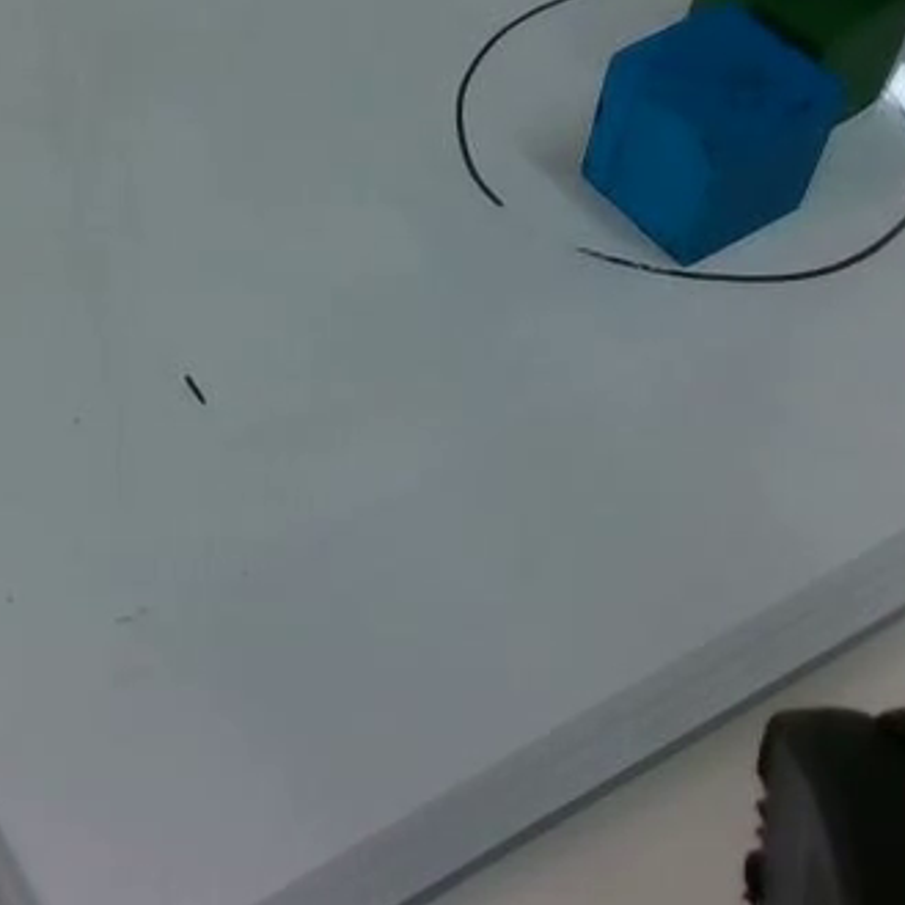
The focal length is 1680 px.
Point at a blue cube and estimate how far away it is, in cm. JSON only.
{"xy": [713, 119], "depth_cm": 47.8}
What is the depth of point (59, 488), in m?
0.459
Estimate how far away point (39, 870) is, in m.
0.390
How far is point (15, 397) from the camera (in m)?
0.480
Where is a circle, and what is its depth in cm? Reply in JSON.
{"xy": [867, 199], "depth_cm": 53.1}
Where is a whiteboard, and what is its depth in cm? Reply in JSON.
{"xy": [281, 524], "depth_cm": 45.2}
